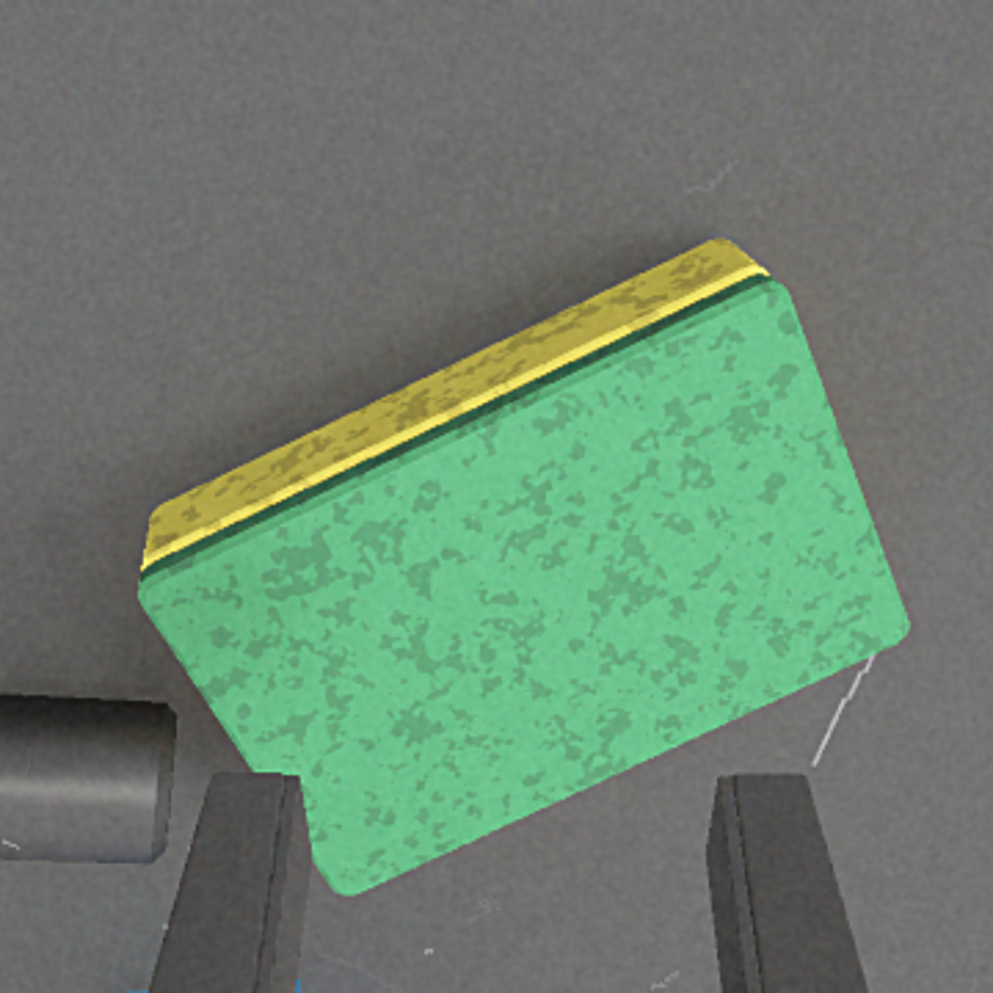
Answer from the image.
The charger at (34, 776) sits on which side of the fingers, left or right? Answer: Left
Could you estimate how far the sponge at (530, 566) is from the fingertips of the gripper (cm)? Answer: 5.8 cm
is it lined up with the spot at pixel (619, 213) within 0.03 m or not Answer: Yes
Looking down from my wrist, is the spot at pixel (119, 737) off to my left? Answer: Yes
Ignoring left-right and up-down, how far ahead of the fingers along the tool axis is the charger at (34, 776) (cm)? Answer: 4.0 cm
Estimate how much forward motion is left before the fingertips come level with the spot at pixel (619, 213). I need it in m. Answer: 0.091 m
